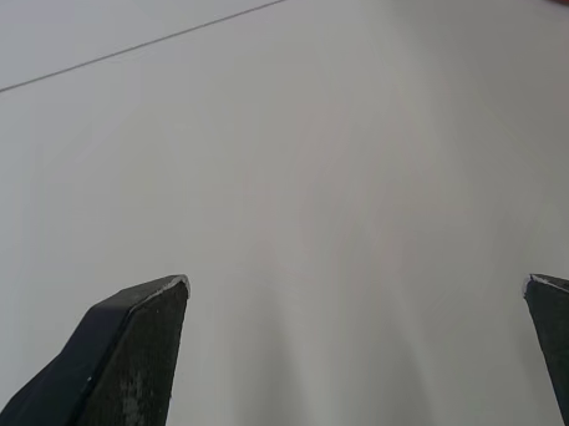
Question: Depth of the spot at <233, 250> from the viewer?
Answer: 6.9 in.

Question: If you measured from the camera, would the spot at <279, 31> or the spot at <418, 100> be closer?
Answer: The spot at <418, 100>, it seems.

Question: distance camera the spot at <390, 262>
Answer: The camera is 6.3 in from the spot at <390, 262>.

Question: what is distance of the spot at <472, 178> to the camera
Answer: The camera is 6.7 in from the spot at <472, 178>.

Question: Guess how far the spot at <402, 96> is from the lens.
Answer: Approximately 7.7 in.

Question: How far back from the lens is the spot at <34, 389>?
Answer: Somewhere near 2.5 in.

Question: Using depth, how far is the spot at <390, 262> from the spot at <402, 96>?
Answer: My estimate is 2.9 in.

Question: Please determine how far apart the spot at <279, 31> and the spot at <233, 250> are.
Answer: Somewhere around 4.4 in.

